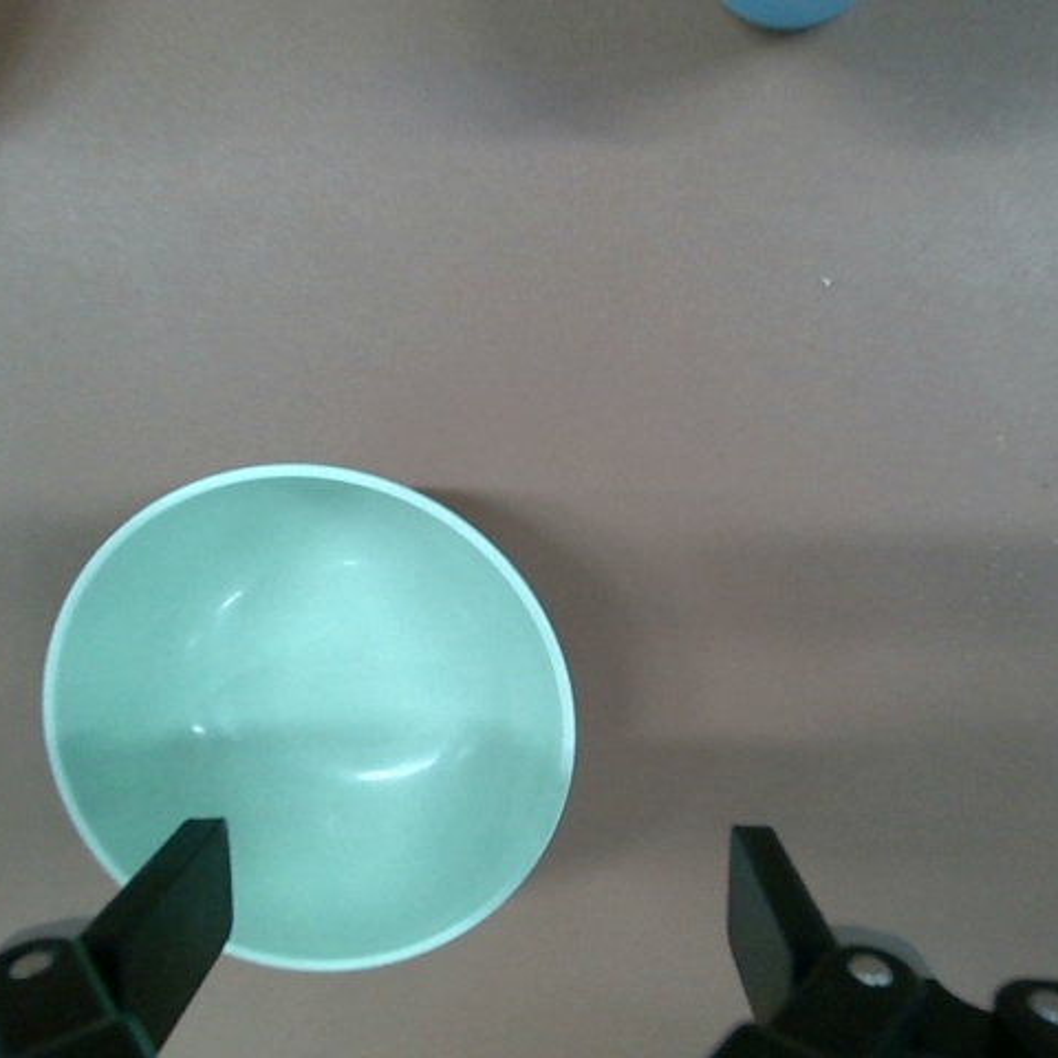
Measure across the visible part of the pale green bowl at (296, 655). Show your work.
Physical size ≈ 13.7 cm
Edge pixels: (87, 568), (537, 859)
Apparent size = √((537 − 87)² + (859 − 568)²) = 536 px
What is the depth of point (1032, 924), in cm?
27.5
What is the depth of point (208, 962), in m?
0.140
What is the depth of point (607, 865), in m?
0.275
